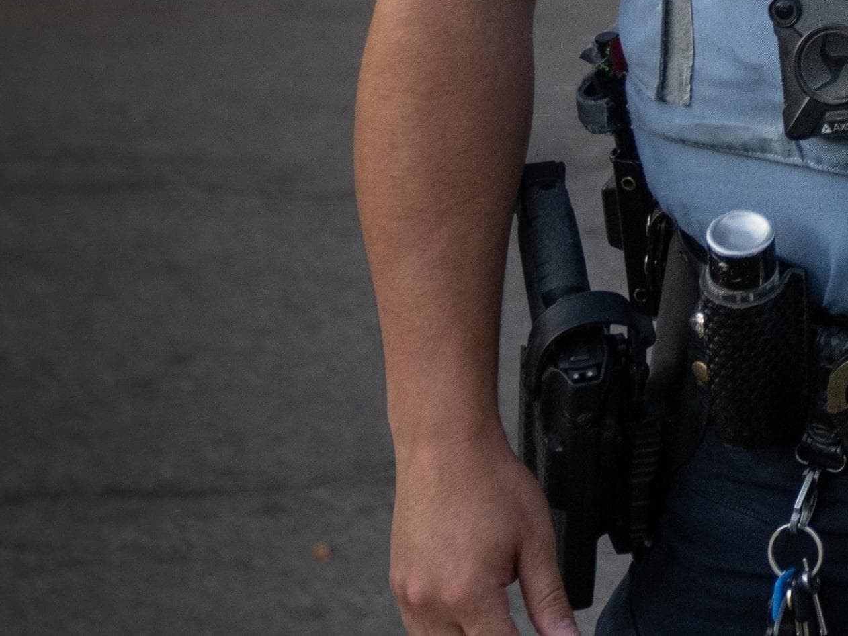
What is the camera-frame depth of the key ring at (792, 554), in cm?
460.3
